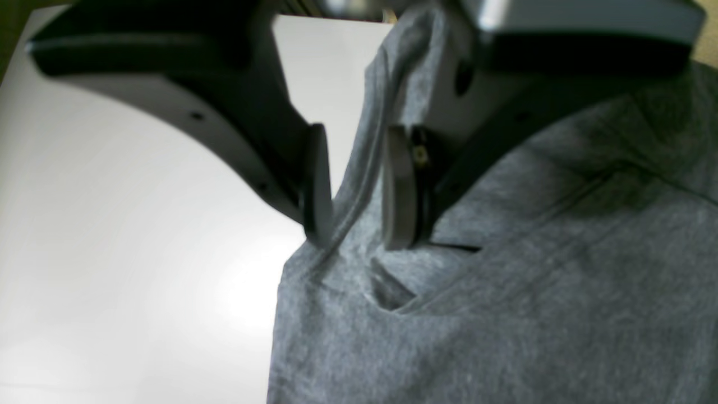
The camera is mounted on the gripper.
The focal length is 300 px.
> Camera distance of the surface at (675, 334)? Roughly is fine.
~14 centimetres
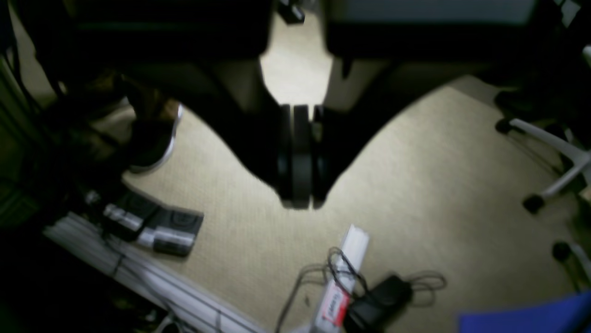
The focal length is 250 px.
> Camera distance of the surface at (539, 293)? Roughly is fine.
~77 centimetres
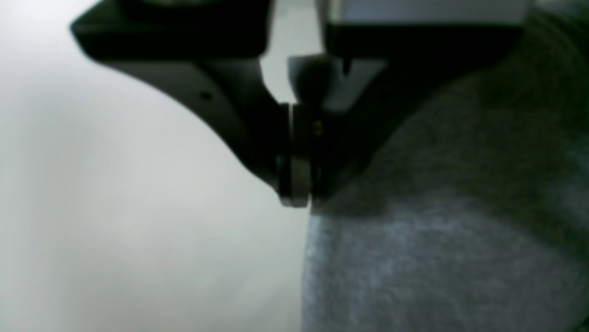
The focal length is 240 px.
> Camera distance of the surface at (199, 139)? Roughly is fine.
~15 centimetres
